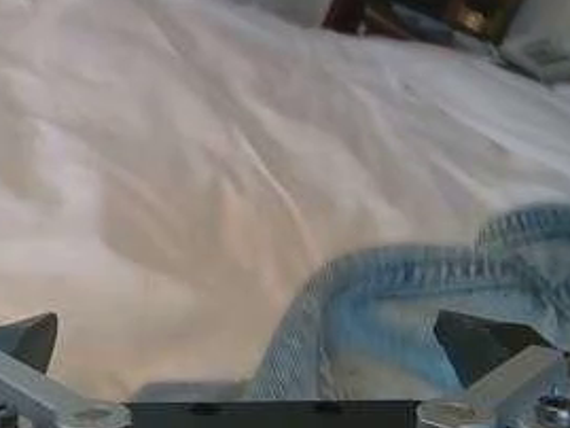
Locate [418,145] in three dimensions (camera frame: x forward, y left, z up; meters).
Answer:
(1.164, -0.181, 0.097)

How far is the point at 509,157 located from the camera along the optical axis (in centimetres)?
128.1

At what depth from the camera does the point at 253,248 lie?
25.56 inches

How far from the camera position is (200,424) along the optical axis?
0.149m

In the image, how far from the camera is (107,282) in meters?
0.511

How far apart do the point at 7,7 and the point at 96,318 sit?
2.061 ft

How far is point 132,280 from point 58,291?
2.01 inches

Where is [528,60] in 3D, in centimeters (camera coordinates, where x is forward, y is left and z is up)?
(244.8, -69.7, 44.7)

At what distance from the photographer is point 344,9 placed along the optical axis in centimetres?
386.8

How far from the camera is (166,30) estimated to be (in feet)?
3.705

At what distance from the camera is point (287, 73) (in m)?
1.230

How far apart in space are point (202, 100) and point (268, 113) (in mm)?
124

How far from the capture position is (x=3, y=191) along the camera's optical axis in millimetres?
546

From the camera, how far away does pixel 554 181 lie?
1157 millimetres

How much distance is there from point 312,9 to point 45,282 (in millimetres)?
3644

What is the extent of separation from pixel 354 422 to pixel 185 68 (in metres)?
0.851

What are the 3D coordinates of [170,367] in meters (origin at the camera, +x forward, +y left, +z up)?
(0.468, 0.064, -0.084)
